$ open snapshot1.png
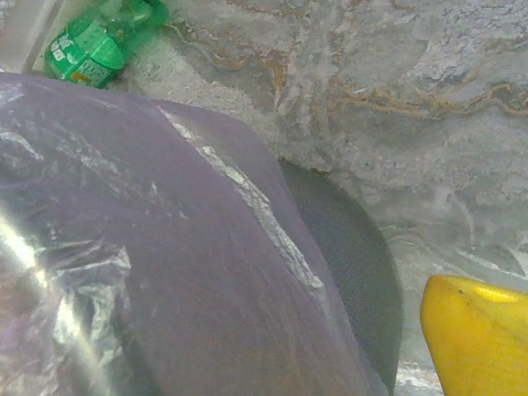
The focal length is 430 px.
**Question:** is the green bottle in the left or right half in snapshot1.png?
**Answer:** left

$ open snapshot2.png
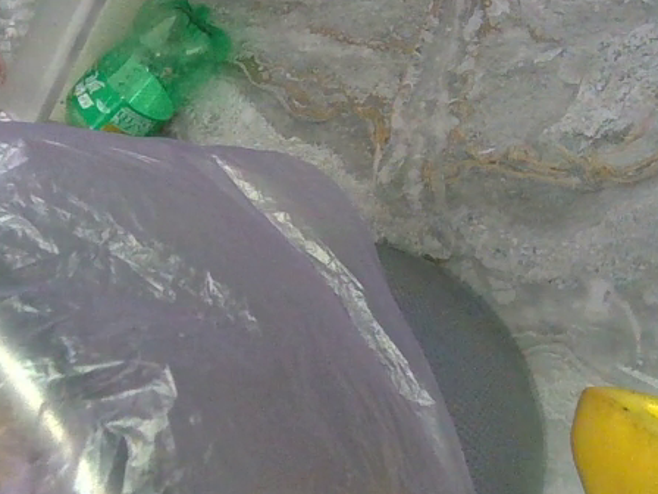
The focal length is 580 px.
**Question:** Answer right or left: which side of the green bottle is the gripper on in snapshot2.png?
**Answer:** right

